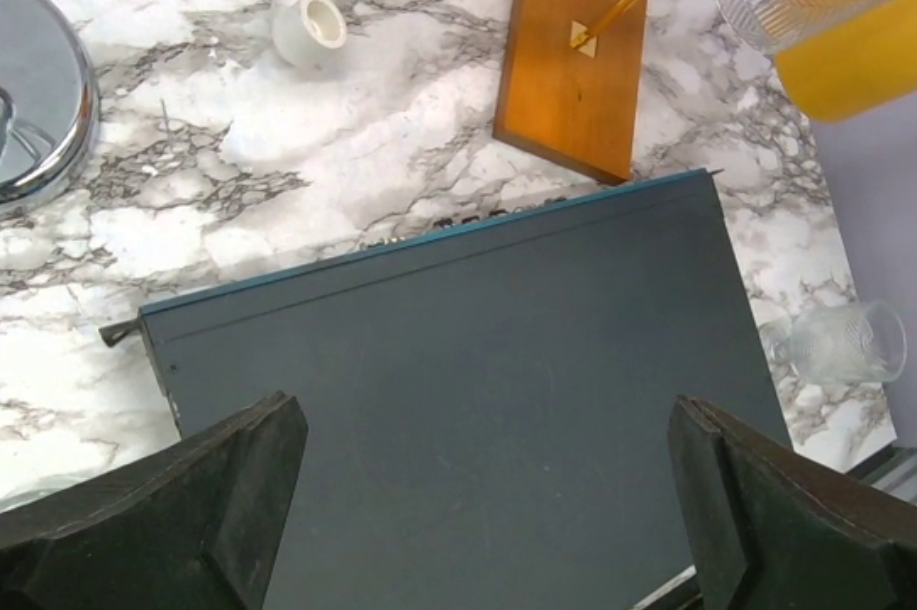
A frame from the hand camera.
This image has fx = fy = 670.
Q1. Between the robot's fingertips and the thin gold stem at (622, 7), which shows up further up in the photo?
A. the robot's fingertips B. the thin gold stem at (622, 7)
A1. B.

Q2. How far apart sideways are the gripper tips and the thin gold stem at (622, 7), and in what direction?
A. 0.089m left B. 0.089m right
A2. B.

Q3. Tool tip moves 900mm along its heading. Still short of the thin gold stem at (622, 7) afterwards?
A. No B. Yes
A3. A.

